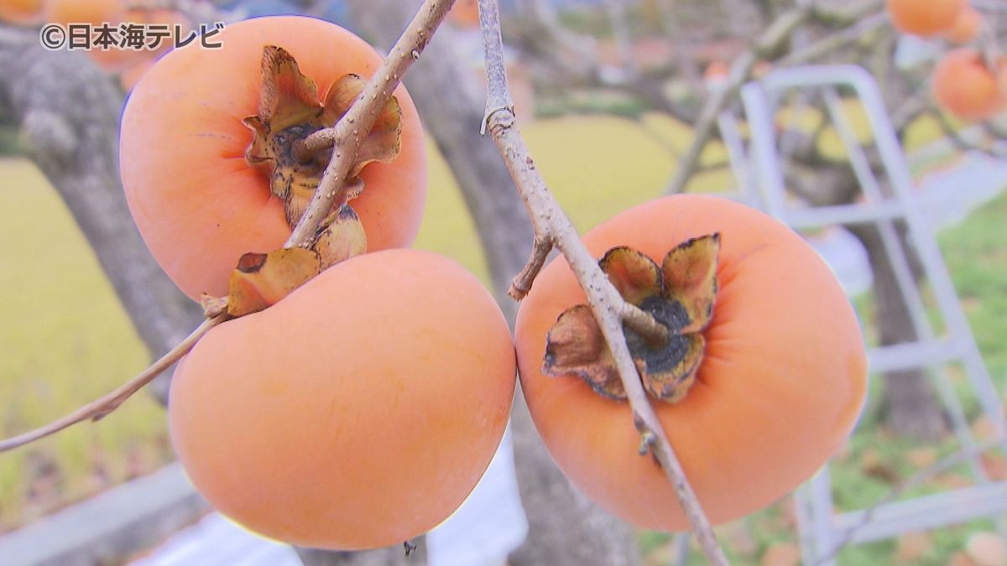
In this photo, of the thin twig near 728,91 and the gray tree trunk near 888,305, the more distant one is the gray tree trunk.
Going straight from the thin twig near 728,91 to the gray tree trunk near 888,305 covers 5.4 feet.
